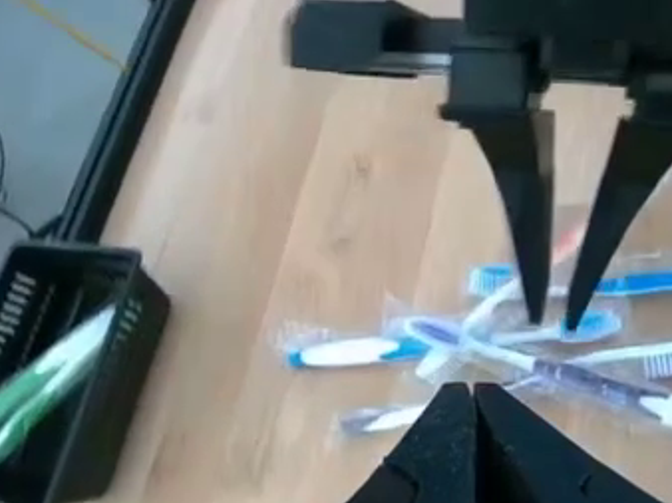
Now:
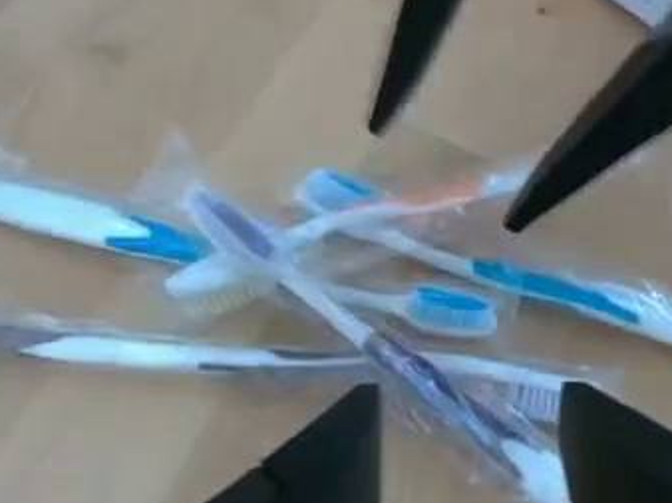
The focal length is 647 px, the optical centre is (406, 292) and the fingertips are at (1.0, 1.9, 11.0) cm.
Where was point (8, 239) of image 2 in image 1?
[336, 373]
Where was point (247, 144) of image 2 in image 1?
[430, 270]
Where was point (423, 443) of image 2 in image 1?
[588, 416]
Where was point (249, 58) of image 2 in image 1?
[415, 212]
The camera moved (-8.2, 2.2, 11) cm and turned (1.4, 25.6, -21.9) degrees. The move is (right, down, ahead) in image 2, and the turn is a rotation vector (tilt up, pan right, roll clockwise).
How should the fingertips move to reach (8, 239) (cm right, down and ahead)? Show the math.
Same point in image 1: (336, 373)
Lens distortion: small
With the camera's turn undone = (336, 373) rotated by (-1.4, -25.6, 21.9) degrees = (-23, 305)
Shift in y = 305 − 239 = 66 px
Pixels from centre = 305 − 292 = 13 px
Depth = (focal length × move down − pixels from centre × move ahead) / shift = (647 × 2.2 − 13 × 11) / 66 = (1423.4 − 143) / 66 = 1280.4 / 66 = 19.4 cm
Right of the camera ≈ -12.1 cm
Down from the camera ≈ -1.6 cm
From the fingertips = (right, down, depth) − fingertips = (-12.1, -1.6, 19.4) − (1.0, 1.9, 11.0) = (-13.1, -3.5, 8.4) cm
Would the fingertips close on that exact spot? no
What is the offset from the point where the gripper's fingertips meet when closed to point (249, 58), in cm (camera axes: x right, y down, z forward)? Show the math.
Same point in image 1: (415, 212)
Lens distortion: small
With the camera's turn undone = (415, 212) rotated by (-1.4, -25.6, 21.9) degrees = (146, 173)
Shift in y = 173 − 58 = 115 px
Pixels from centre = 173 − 292 = -119 px
Depth = (focal length × move down − pixels from centre × move ahead) / shift = (647 × 2.2 − (-119) × 11) / 115 = (1423.4 − (-1309)) / 115 = 2732.4 / 115 = 23.8 cm
Right of the camera = (x − centre x) × depth / focal length = (249 − 406) × 23.8 / 647 = -5.8 cm
Down from the camera = (y − centre y) × depth / focal length = (58 − 292) × 23.8 / 647 = -8.6 cm
From the fingertips = (right, down, depth) − fingertips = (-5.8, -8.6, 23.8) − (1.0, 1.9, 11.0) = (-6.8, -10.5, 12.8) cm
Would the fingertips close on that exact spot? no
